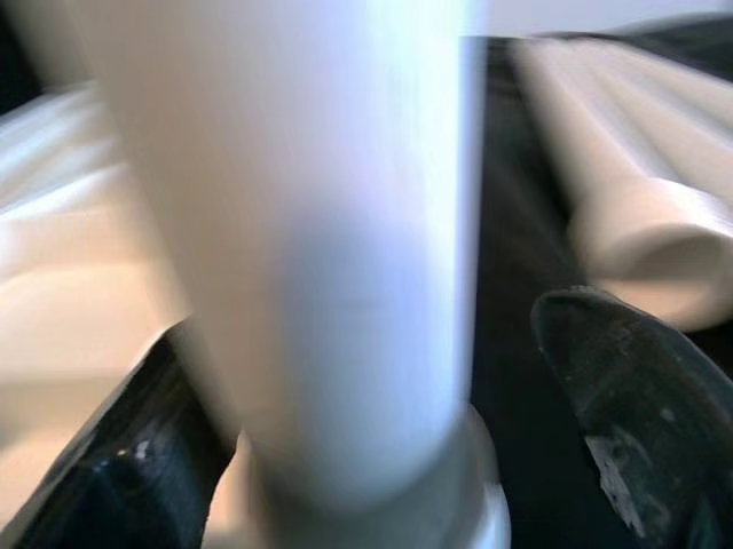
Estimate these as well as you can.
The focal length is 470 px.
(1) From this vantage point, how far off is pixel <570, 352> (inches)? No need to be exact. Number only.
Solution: 3
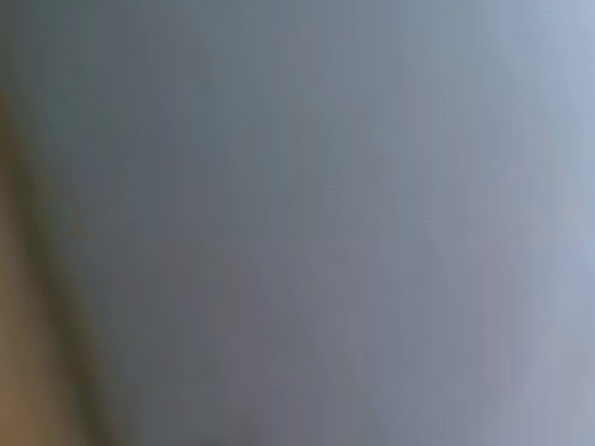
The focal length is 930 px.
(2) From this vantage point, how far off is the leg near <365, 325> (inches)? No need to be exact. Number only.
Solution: 2
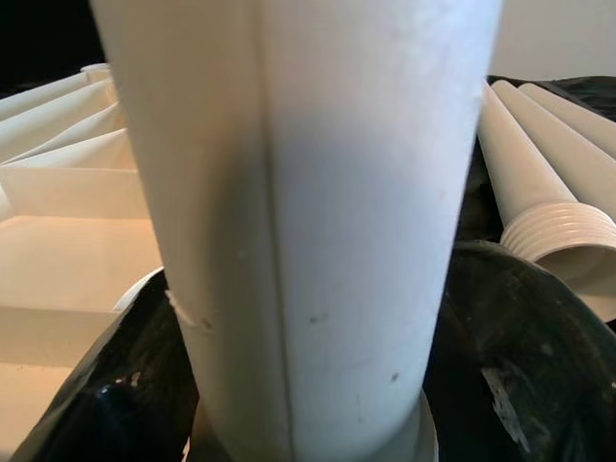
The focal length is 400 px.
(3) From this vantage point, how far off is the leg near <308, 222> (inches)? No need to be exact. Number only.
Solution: 2
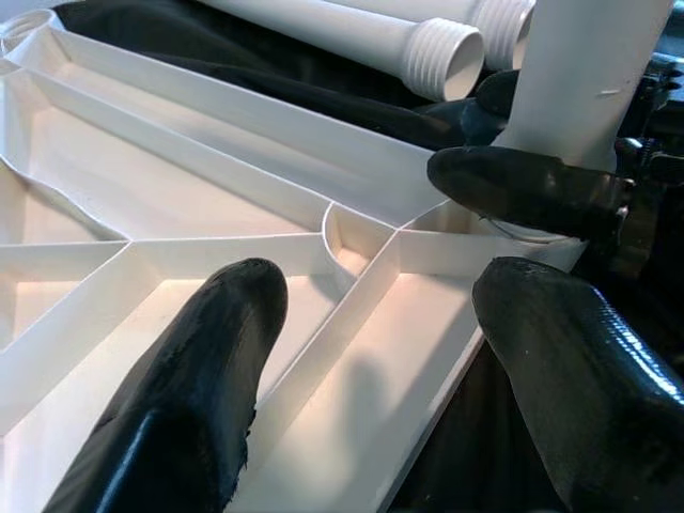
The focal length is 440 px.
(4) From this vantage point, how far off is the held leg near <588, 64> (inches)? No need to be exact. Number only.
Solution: 5
